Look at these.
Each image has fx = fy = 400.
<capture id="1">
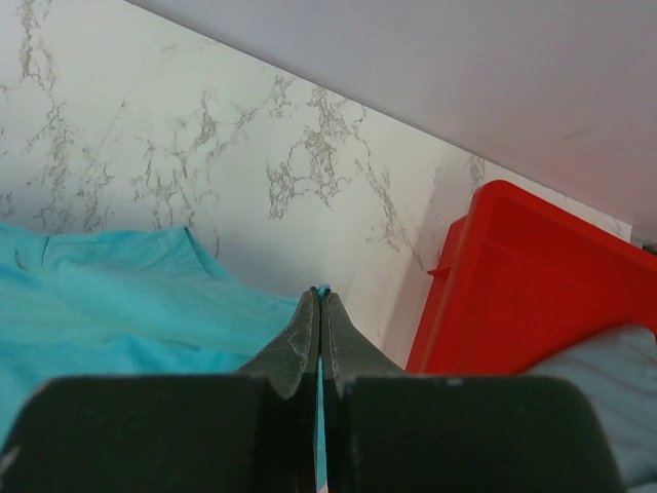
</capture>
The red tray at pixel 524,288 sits 15 inches from the camera.
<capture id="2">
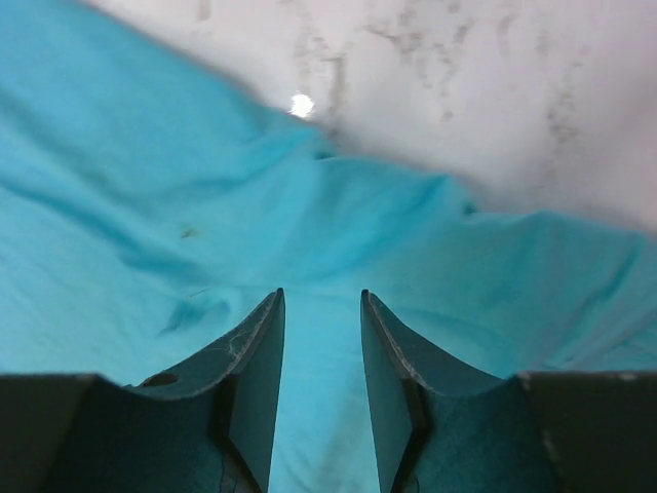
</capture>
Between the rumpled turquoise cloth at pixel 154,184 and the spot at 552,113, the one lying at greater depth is the rumpled turquoise cloth at pixel 154,184.
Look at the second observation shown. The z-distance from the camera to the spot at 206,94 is 8 inches.
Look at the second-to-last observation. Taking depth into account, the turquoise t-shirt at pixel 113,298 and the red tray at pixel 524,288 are 14 inches apart.
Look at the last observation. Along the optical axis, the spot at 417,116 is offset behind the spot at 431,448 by 5 inches.
